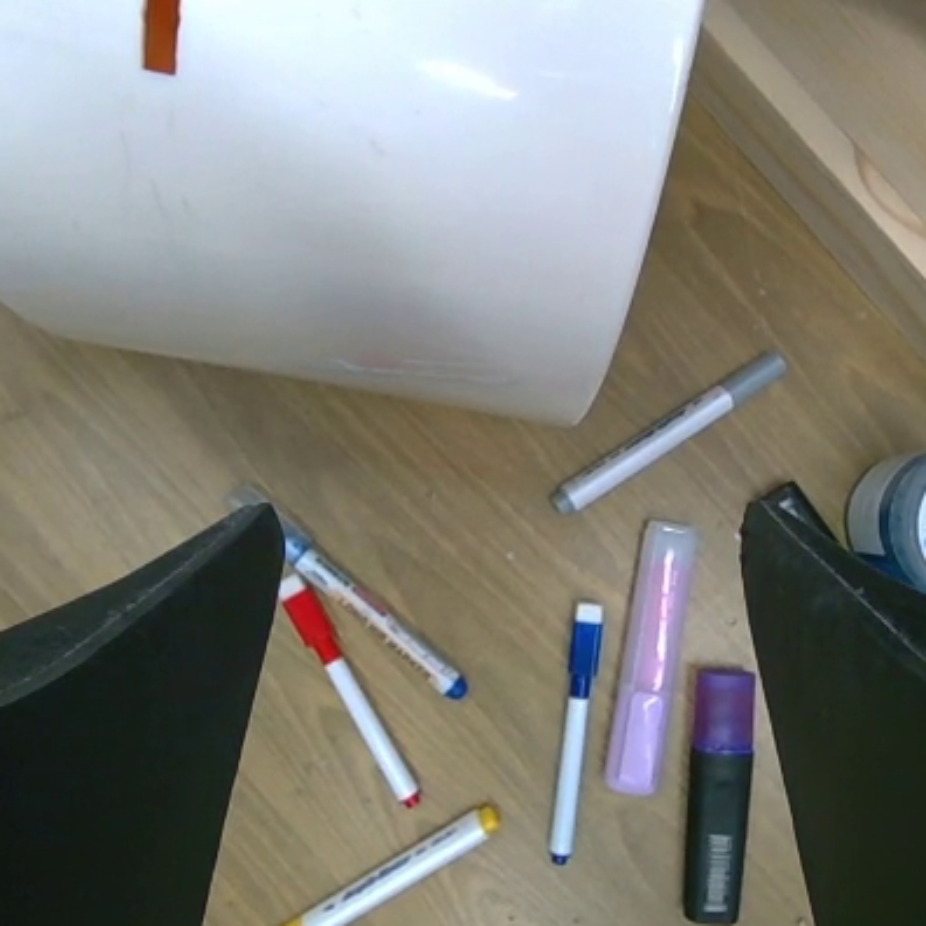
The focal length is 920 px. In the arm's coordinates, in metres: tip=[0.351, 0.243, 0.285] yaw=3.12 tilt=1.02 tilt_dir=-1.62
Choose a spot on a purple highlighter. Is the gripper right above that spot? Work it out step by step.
Purple highlighter: pixel (669, 546)
Spot straight below the gripper: (505, 534)
Gap right in the picture ≈ 0.072 m
Gap up in the picture ≈ -0.006 m
Picture right, in the arm's axes = (cos(yaw), sin(yaw)) = (cos(3.12), sin(3.12)) = (-1.000, 0.022)
Picture up, in the arm's axes = (-sin(yaw), cos(yaw)) = (-0.022, -1.000)
Move = gap right × picture right + gap up × picture up = 0.072 × (-1.000, 0.022) + (-0.006) × (-0.022, -1.000) = (-0.072, 0.008) m
New position = tip + move = (0.351, 0.243) + (-0.072, 0.008) = (0.279, 0.251) m
Length of the move = √((-0.072)² + 0.008²) = 0.072 m
Lined up (within 0.02 m)? 0.072 ≥ 0.02, so no
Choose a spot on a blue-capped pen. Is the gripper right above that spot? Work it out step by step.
Blue-capped pen: pixel (588, 616)
Spot straight below the gripper: (505, 534)
Gap right in the picture ≈ 0.036 m
Gap up in the picture ≈ -0.036 m
Picture right, in the arm's axes = (cos(yaw), sin(yaw)) = (cos(3.12), sin(3.12)) = (-1.000, 0.022)
Picture up, in the arm's axes = (-sin(yaw), cos(yaw)) = (-0.022, -1.000)
Move = gap right × picture right + gap up × picture up = 0.036 × (-1.000, 0.022) + (-0.036) × (-0.022, -1.000) = (-0.035, 0.037) m
New position = tip + move = (0.351, 0.243) + (-0.035, 0.037) = (0.316, 0.280) m
Length of the move = √((-0.035)² + 0.037²) = 0.051 m
Lined up (within 0.02 m)? 0.051 ≥ 0.02, so no
